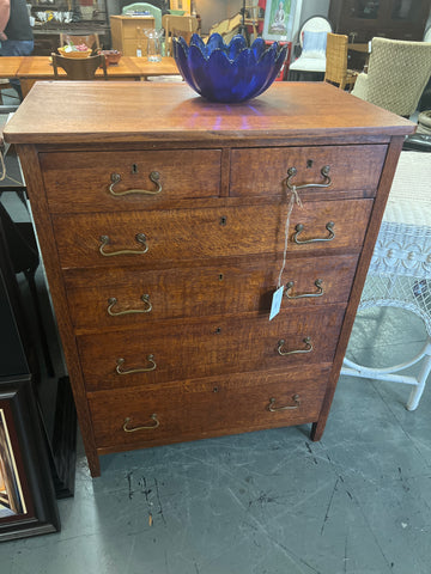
- the blue glass bowl seen at (228, 66) / the wide drawer seen at (206, 233) distance (centimeters): 36
- range to the wide drawer seen at (206, 233) (centimeters): 134
- depth at the small top drawer seen at (128, 178) (centimeters): 123
- the white paper price tag seen at (277, 303) camera distance (centimeters): 145
- d(the small top drawer seen at (128, 178), the surface at (428, 264)) (centimeters): 89
- d(the white paper price tag seen at (277, 303), the bottom drawer seen at (206, 408)) (centimeters): 40
